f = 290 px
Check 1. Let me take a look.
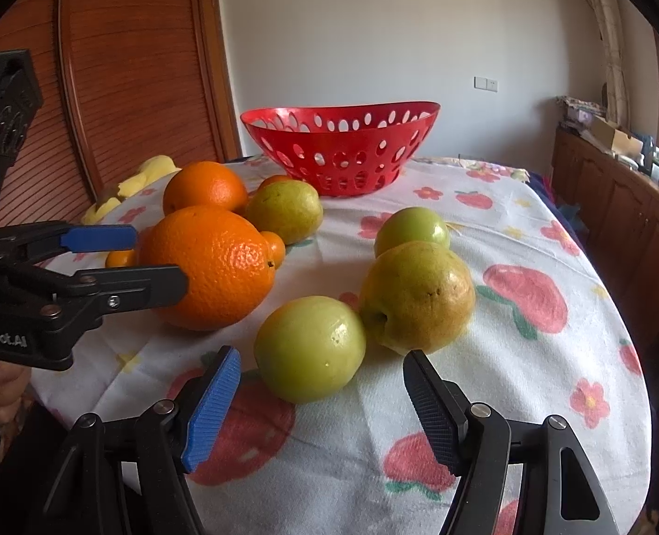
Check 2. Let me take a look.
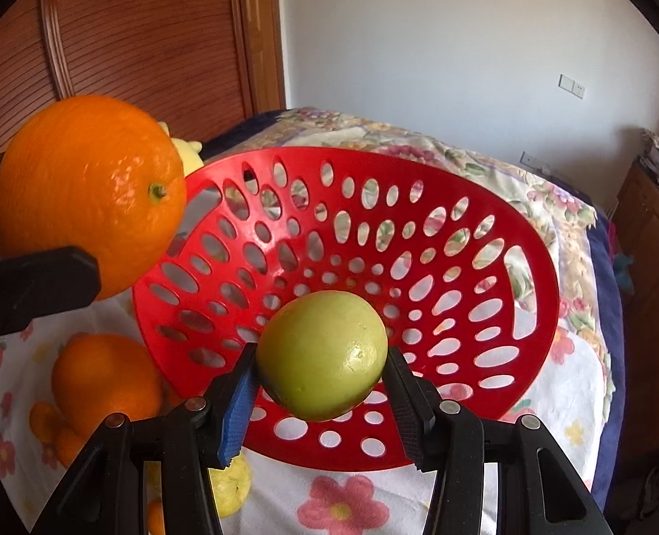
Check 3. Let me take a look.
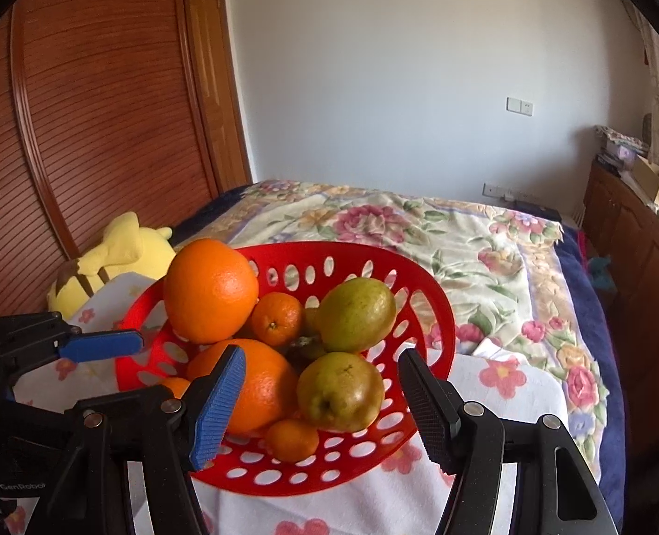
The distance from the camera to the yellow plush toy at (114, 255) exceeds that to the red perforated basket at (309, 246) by 26.9 centimeters.
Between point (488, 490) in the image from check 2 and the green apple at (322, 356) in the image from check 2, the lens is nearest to the green apple at (322, 356) in the image from check 2.
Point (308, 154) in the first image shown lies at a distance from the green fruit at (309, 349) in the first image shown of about 21.1 centimeters.
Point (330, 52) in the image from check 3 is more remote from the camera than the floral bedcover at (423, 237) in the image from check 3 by 53.0 centimeters.
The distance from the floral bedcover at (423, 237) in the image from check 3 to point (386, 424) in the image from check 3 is 82.5 centimeters.
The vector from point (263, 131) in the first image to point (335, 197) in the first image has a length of 11.3 centimeters.
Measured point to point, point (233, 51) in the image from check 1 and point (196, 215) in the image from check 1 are 242.4 centimeters apart.
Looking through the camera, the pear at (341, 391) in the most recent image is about 15.8 centimeters away.
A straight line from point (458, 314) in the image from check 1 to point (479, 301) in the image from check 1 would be 7.8 centimeters long.
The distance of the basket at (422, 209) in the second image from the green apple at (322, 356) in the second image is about 17.4 centimeters.
